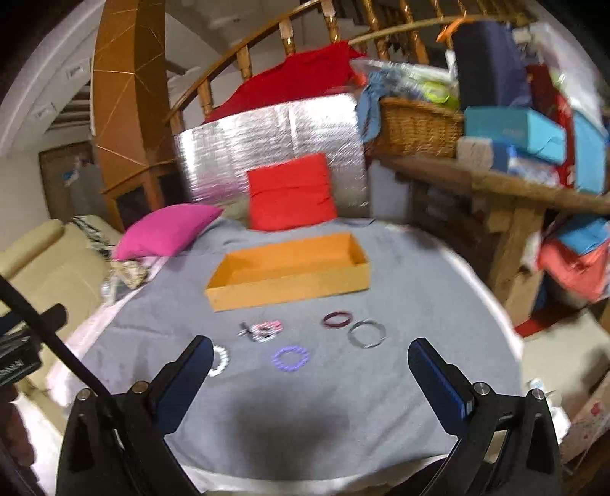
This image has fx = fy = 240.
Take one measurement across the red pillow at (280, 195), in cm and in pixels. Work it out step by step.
True size ≈ 39.1 cm
Edge pixels: (250, 201), (330, 186)
Size in the image = sqrt((330 - 250)^2 + (201 - 186)^2) = 81 px
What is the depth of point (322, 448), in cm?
23.8
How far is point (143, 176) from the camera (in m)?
0.910
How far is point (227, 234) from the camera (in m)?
0.885
